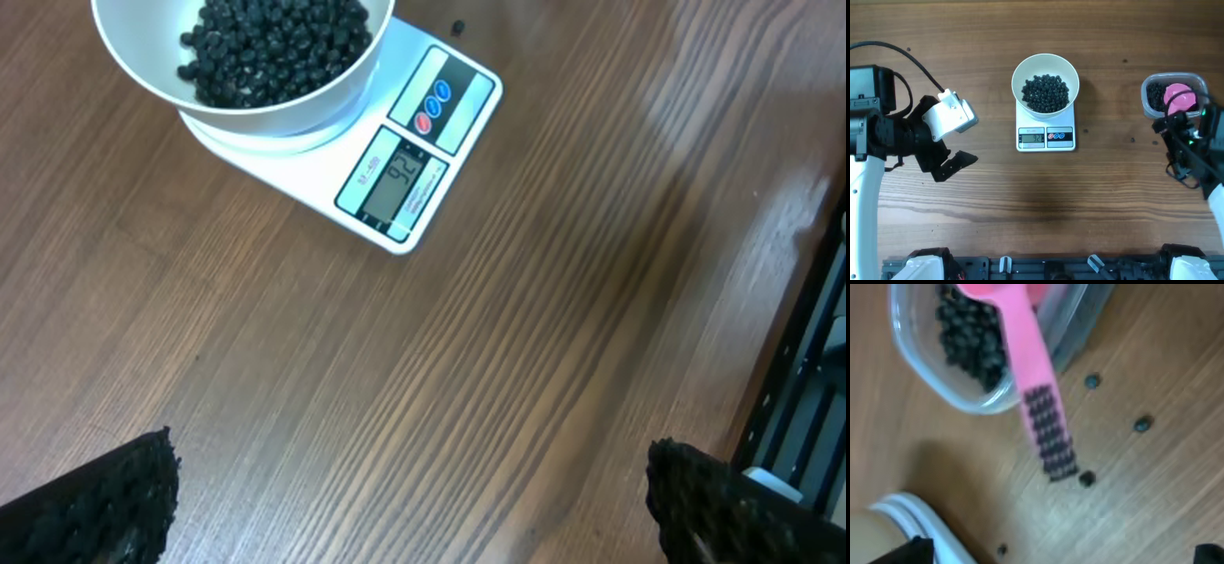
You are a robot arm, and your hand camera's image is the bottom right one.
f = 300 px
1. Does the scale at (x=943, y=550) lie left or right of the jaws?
Confirmed: left.
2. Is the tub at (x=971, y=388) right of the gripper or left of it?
It's left for the tub at (x=971, y=388).
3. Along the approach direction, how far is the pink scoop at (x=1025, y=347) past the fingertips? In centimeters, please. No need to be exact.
6 centimeters from the fingertips.
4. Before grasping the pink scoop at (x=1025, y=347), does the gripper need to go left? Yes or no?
Yes.
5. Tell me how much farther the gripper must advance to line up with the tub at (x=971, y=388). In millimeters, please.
Looks like 105 millimeters.
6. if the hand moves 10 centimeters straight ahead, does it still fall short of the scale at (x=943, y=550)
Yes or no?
Yes.
